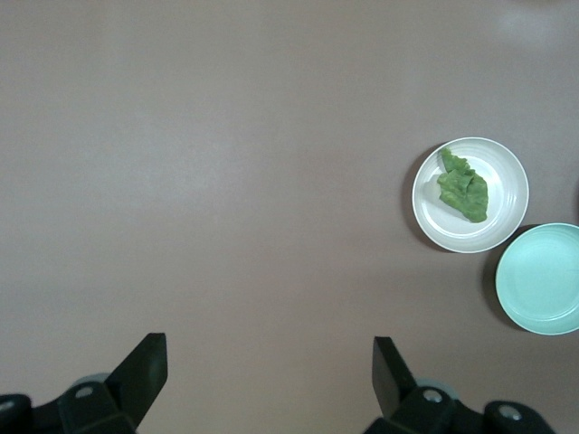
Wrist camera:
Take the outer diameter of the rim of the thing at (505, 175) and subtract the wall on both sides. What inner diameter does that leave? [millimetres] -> 182
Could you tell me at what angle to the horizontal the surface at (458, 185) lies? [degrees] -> 9
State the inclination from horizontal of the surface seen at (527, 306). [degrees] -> 5
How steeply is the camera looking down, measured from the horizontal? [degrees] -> 86
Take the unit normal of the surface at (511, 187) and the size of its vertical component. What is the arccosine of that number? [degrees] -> 20
